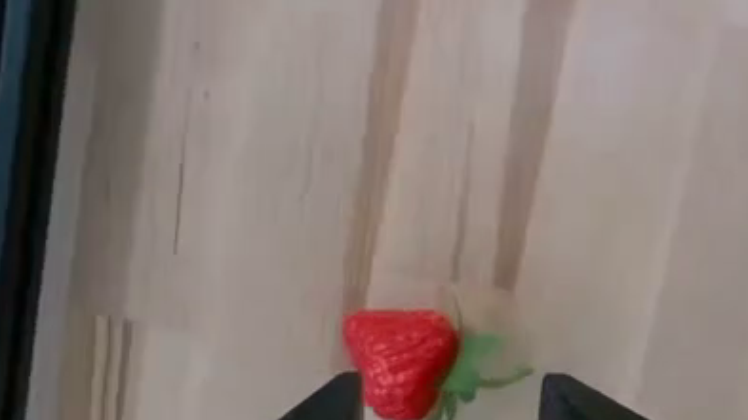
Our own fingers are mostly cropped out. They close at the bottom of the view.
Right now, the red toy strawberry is 0.050 meters from the gripper tips.
